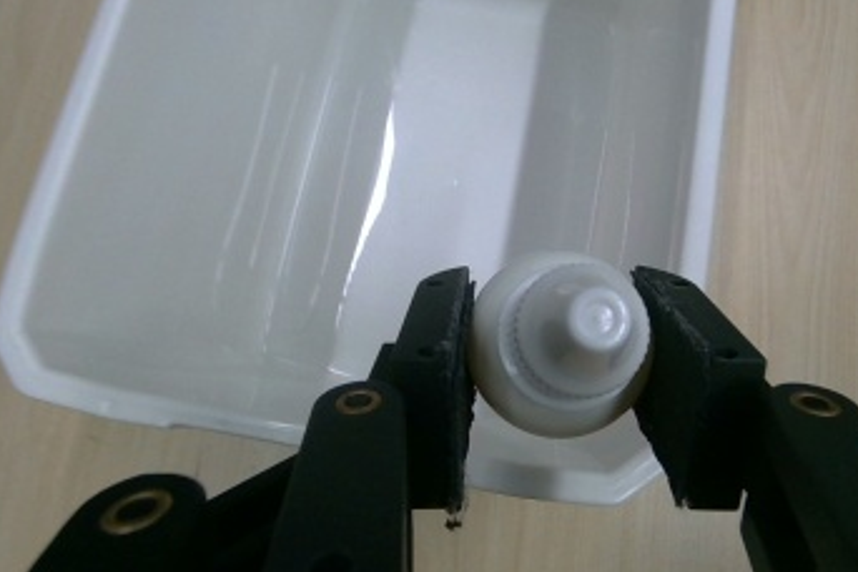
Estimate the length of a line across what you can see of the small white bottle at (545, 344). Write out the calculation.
Physical size ≈ 2.8 cm
Edge pixels: (472, 344), (648, 344)
Size in the image = 648 - 472 = 176 px
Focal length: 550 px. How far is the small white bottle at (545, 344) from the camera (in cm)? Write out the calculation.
Distance = focal length · physical size / size in the image = 550 · 2.8 / 176 = 8.8 cm
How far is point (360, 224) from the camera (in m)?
0.276
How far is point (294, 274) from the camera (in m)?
0.271
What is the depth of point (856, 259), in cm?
27.5
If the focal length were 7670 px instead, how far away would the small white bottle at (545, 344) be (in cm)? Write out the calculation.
Distance = focal length · physical size / size in the image = 7670 · 2.8 / 176 = 122.0 cm
